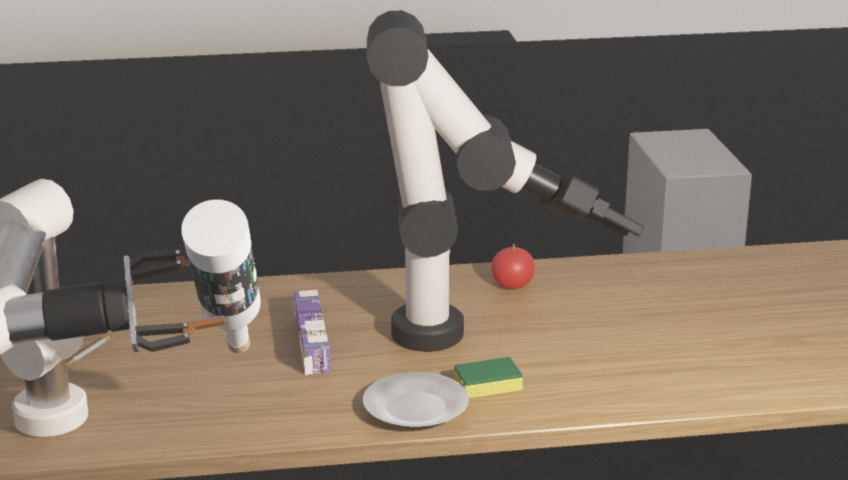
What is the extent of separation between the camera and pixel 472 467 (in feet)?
11.521

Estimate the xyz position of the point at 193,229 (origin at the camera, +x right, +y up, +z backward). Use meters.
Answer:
(-0.267, 0.012, -1.658)

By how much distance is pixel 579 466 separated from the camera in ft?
11.530

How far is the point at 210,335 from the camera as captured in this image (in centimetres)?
224.5

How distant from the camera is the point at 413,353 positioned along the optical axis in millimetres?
2190

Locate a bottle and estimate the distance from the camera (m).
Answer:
(223, 267), 1.666 m

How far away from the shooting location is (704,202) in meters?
3.574

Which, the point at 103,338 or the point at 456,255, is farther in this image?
the point at 456,255

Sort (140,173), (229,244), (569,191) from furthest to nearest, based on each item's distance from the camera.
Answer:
(140,173) > (569,191) > (229,244)

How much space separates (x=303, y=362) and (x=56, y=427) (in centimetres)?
37.9

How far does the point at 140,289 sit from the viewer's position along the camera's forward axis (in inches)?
94.29

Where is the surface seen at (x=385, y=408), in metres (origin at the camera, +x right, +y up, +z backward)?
(-0.055, -0.239, -2.032)

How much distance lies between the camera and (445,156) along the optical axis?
13.926ft

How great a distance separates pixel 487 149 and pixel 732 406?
0.509 meters

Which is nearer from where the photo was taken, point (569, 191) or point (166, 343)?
point (166, 343)

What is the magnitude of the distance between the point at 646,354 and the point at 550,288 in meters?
0.262

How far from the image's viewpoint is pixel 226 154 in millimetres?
5488

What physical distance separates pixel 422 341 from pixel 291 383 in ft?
0.704

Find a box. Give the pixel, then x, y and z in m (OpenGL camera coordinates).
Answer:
(311, 332), at (-0.170, -0.140, -2.164)
